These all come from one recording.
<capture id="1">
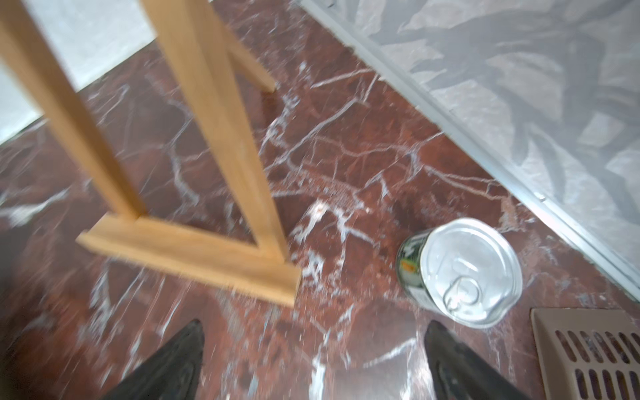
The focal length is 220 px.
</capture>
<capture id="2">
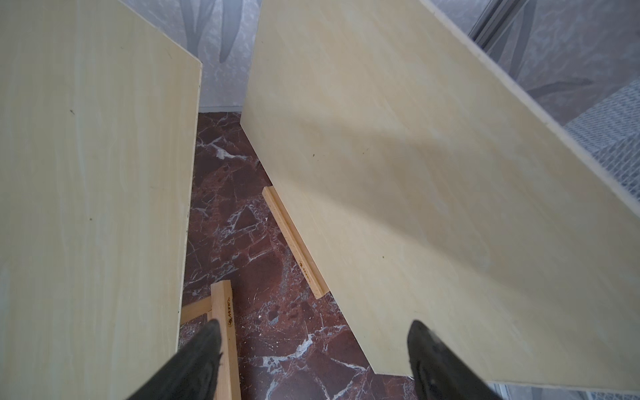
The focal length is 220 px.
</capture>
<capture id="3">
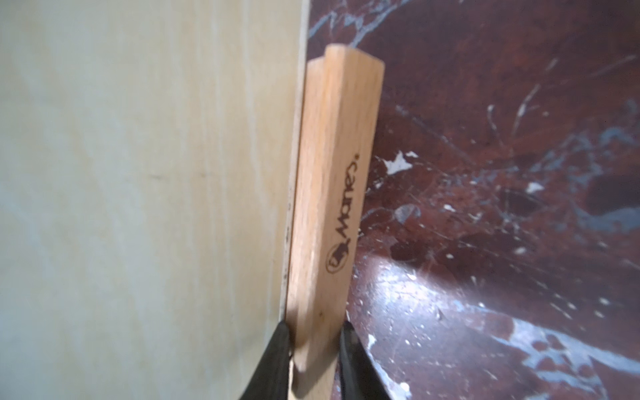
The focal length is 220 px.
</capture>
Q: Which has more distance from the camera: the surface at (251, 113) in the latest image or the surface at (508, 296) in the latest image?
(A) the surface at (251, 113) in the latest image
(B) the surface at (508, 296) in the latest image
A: (B) the surface at (508, 296) in the latest image
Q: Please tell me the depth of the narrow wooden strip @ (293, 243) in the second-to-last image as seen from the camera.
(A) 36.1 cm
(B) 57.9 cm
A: (A) 36.1 cm
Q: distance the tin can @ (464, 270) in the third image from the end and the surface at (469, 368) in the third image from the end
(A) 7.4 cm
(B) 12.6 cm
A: (B) 12.6 cm
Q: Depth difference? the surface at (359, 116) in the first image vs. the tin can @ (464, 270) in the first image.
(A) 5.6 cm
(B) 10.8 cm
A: (B) 10.8 cm
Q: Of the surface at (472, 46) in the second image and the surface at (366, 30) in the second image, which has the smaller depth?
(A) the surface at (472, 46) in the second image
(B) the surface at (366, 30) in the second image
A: (A) the surface at (472, 46) in the second image
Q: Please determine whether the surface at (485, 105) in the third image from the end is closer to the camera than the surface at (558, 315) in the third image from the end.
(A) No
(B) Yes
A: (A) No
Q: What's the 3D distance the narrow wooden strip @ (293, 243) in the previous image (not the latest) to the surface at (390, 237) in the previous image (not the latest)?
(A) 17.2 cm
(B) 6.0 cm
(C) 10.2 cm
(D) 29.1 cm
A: (A) 17.2 cm
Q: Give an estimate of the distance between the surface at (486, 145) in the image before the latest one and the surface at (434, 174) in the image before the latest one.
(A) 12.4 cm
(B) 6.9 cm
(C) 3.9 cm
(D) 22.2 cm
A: (C) 3.9 cm
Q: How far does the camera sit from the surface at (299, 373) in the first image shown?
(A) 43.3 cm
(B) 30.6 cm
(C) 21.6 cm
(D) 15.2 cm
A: (C) 21.6 cm
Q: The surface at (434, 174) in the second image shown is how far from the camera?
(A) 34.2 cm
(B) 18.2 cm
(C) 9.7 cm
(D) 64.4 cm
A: (B) 18.2 cm
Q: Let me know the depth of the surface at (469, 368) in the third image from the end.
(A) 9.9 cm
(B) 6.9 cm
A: (B) 6.9 cm
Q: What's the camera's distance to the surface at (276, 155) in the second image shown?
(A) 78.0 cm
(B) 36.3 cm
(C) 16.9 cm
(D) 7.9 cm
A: (B) 36.3 cm
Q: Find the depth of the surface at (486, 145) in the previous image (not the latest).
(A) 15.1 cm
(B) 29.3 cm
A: (A) 15.1 cm
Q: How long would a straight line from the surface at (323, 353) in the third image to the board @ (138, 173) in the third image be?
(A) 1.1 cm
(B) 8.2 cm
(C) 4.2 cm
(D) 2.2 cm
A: (B) 8.2 cm
